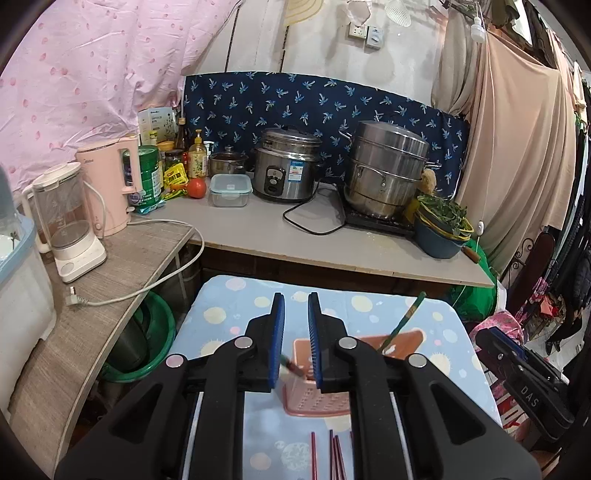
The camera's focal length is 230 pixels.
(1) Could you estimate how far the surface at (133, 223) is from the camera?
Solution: Depth: 522 millimetres.
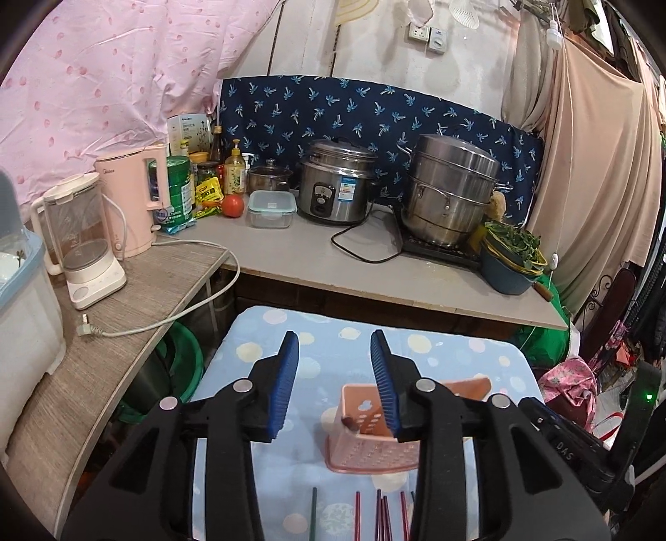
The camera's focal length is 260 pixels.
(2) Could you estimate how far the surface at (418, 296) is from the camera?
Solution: Depth: 585 millimetres.
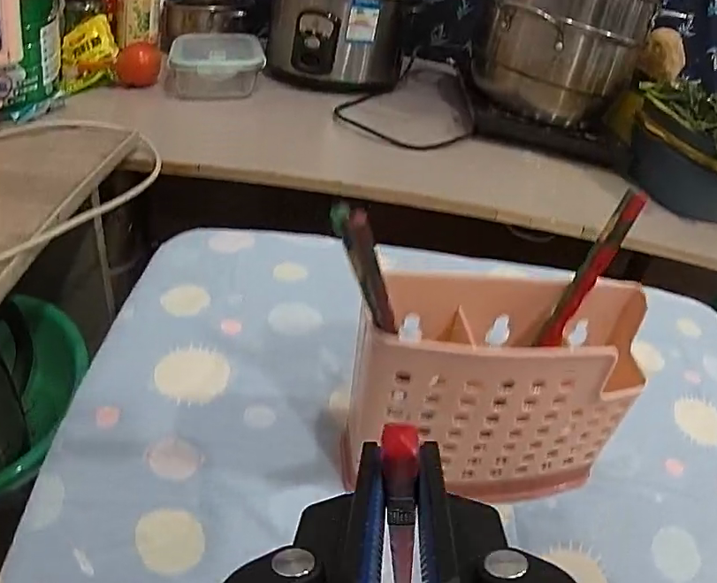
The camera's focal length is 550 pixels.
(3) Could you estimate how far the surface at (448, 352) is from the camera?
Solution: Depth: 263 millimetres.
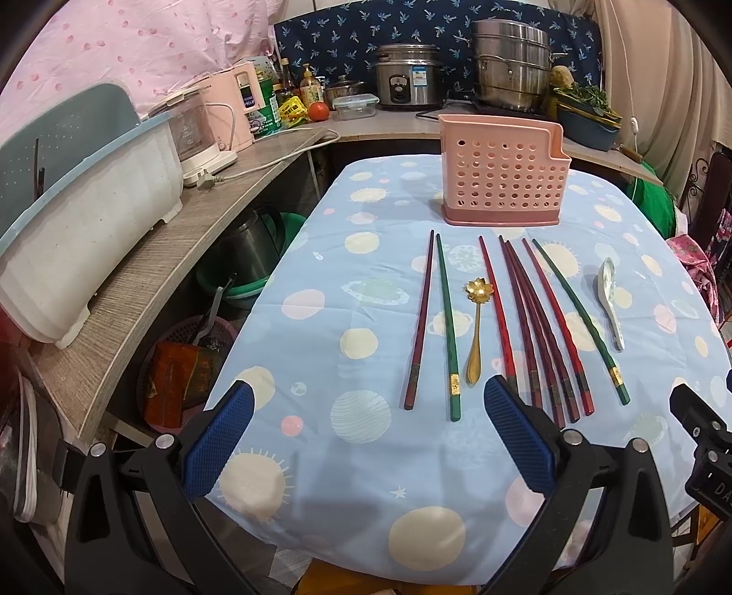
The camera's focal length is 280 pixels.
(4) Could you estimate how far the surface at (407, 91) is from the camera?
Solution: Depth: 747 millimetres.
